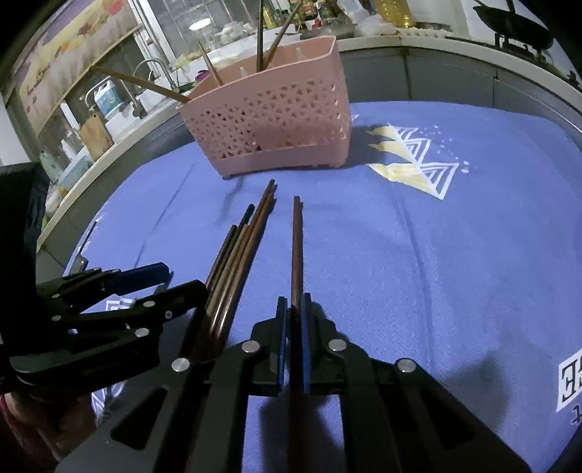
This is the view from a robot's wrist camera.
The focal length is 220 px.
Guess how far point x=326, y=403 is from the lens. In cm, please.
9.4 cm
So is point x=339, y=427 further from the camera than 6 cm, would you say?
Yes
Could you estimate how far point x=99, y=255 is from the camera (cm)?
26.8 cm
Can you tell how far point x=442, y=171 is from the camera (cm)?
15.4 cm
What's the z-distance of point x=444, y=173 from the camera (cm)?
15.3 cm
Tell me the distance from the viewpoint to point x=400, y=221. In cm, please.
14.1 cm
